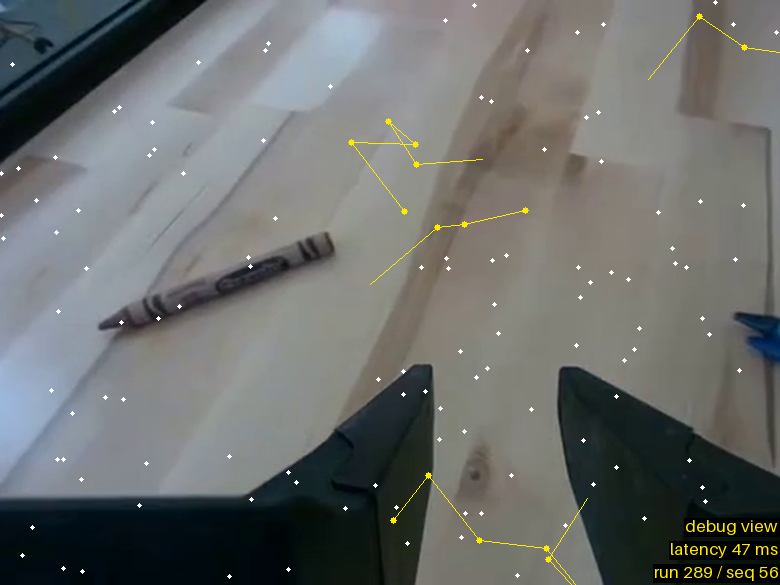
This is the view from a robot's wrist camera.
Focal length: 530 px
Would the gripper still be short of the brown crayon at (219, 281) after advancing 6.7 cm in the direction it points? yes
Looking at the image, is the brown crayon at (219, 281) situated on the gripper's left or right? Confirmed: left.
